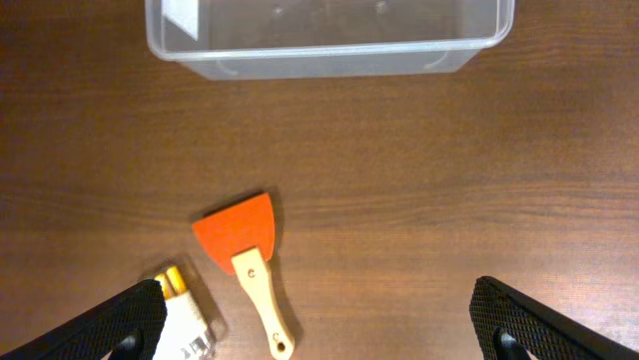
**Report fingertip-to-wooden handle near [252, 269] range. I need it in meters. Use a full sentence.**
From the fingertips, the distance to the wooden handle near [252, 269] comes to 0.288 m.

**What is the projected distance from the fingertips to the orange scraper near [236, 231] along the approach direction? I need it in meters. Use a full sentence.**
The forward offset of the orange scraper near [236, 231] from the gripper's fingertips along the gripper's pointing direction is 0.235 m.

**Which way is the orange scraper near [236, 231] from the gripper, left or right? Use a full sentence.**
Compared with the jaws, the orange scraper near [236, 231] is off to the left.

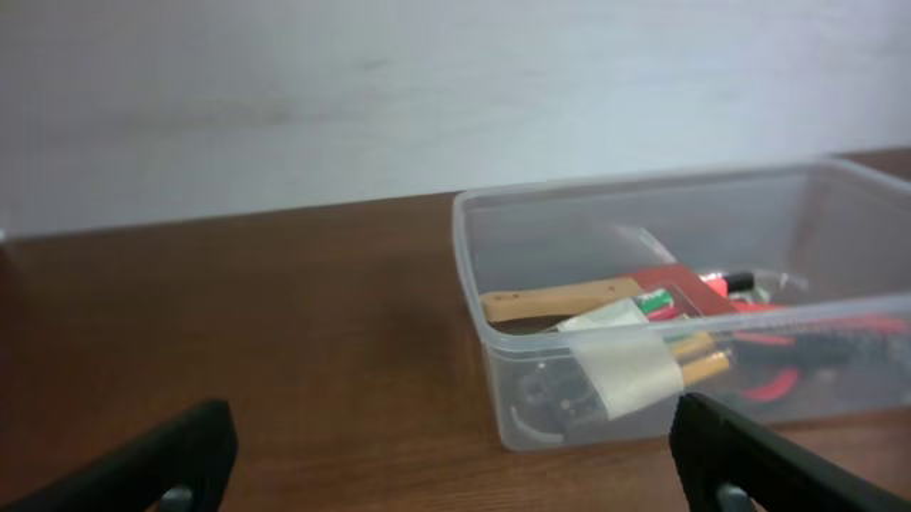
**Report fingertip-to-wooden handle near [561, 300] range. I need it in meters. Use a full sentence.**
From the fingertips, the distance to the wooden handle near [561, 300] comes to 0.274 m.

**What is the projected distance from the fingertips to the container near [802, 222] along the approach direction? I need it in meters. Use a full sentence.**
The forward offset of the container near [802, 222] from the gripper's fingertips along the gripper's pointing direction is 0.296 m.

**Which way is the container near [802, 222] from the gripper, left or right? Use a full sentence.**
Compared with the jaws, the container near [802, 222] is off to the right.

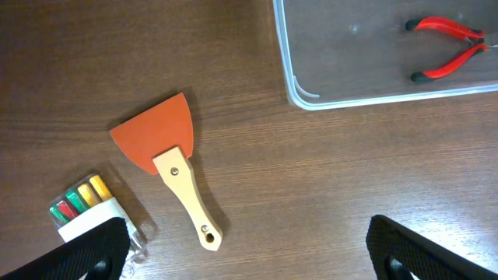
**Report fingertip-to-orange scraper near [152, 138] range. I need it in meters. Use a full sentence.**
From the fingertips, the distance to the orange scraper near [152, 138] comes to 0.229 m.

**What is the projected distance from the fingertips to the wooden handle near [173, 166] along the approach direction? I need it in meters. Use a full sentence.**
The forward offset of the wooden handle near [173, 166] from the gripper's fingertips along the gripper's pointing direction is 0.177 m.

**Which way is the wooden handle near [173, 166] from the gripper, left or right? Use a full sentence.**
Compared with the jaws, the wooden handle near [173, 166] is off to the left.

